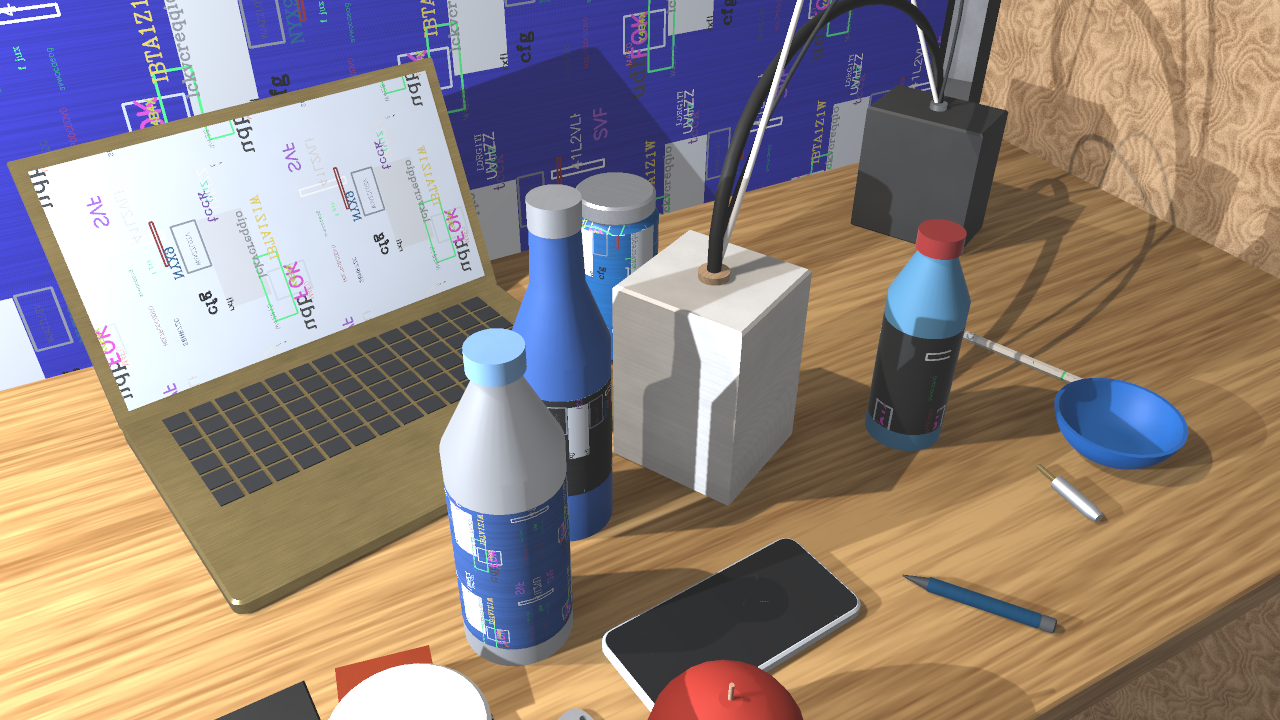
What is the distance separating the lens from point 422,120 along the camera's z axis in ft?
2.755

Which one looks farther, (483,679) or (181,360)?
(181,360)

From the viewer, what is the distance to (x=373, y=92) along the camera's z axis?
813mm

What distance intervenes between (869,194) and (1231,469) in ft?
1.298

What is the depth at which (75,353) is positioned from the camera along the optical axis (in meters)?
0.914

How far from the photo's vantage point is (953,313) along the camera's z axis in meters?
0.677

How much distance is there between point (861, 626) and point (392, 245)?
47.0cm

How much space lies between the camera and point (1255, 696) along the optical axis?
1.090m

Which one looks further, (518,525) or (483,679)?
(483,679)

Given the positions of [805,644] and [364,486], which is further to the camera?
[364,486]

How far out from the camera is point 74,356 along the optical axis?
3.003 feet

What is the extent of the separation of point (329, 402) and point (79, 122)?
310 mm

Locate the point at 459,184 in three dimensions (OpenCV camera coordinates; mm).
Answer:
(-150, -146, 866)

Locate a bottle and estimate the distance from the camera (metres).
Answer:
(569, 352), 0.586 metres

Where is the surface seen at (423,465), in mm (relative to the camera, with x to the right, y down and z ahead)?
(-147, 72, 709)

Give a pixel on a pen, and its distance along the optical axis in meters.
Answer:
(986, 603), 0.621 meters

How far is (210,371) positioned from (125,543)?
150 millimetres

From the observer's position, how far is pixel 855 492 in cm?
70.8

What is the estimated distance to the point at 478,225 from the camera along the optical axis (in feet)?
2.891
